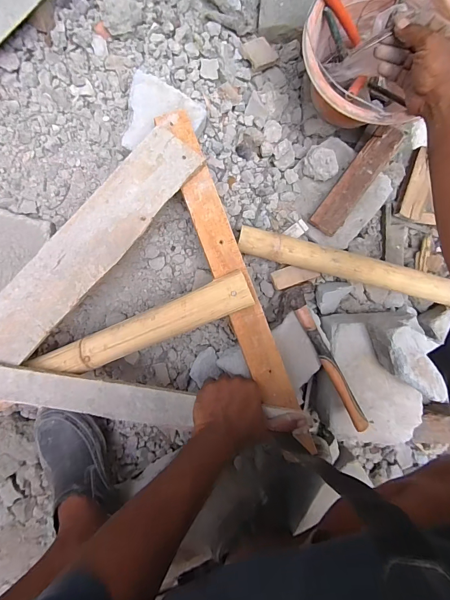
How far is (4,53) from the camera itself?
1.815 ft

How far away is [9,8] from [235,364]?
74.3 cm

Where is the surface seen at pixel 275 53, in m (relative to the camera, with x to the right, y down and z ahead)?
(0.108, -0.531, 0.631)

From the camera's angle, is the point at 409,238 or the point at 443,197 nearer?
the point at 443,197

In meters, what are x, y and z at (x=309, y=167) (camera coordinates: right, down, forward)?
(0.169, -0.270, 0.620)

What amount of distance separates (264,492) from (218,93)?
77.2cm

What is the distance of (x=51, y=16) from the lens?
560 millimetres

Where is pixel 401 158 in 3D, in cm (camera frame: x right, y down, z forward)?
(39.0, -31.6, 68.0)

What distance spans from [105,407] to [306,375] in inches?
13.65

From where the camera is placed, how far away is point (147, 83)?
53.6 centimetres

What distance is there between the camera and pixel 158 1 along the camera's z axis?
1.971ft

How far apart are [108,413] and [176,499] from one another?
0.18m

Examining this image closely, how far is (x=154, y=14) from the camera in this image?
0.59m

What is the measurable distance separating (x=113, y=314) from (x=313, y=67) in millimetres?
565

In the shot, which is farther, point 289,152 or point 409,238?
point 409,238

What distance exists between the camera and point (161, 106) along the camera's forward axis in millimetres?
546

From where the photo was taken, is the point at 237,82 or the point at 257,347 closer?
the point at 257,347

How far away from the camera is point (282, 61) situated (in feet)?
2.18

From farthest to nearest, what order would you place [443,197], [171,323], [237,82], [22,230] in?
[237,82] > [22,230] > [171,323] > [443,197]

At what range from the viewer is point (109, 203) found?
502 millimetres

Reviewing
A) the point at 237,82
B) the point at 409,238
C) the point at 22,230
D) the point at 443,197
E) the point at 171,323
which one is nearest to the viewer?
the point at 443,197

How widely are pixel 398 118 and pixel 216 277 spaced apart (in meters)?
0.40

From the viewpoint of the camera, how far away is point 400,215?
0.68m
